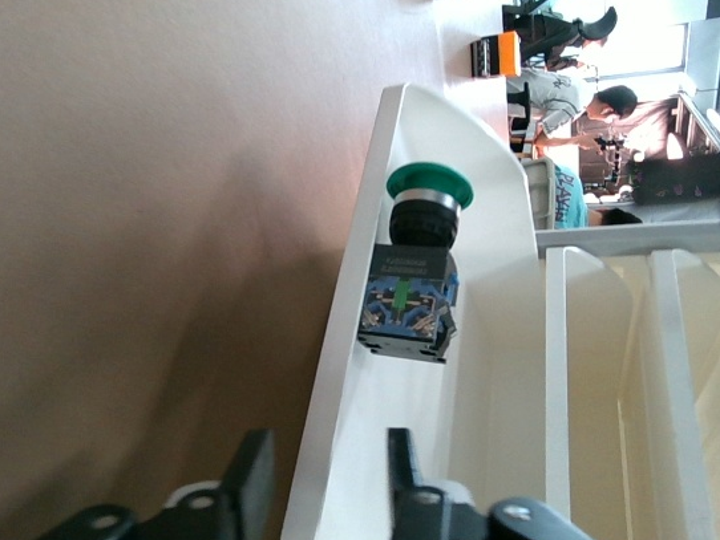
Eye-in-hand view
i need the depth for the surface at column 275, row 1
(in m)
Close to 0.299 meters.
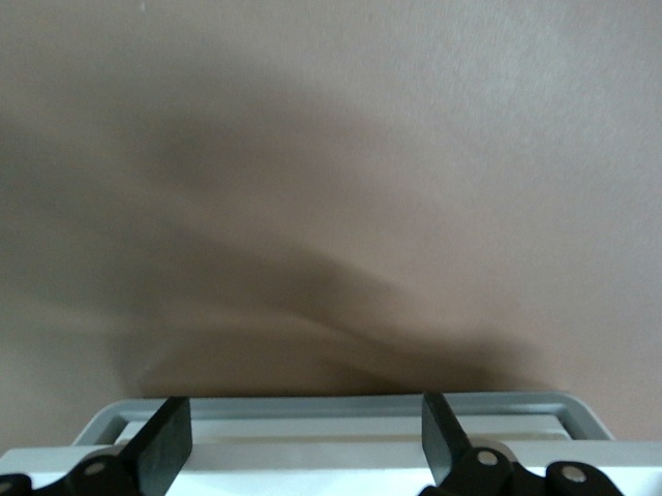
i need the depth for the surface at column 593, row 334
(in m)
Close to 0.213 meters.
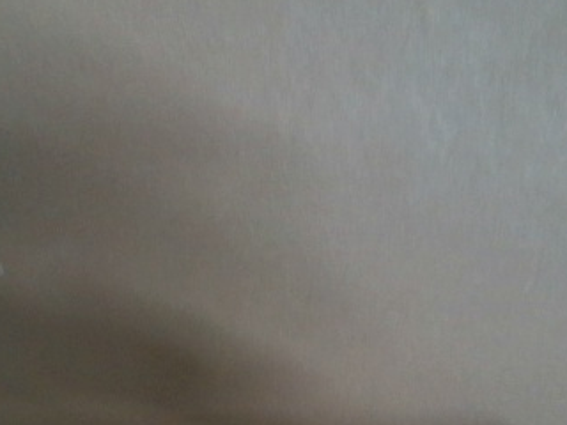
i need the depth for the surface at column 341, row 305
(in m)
Close to 0.208 meters.
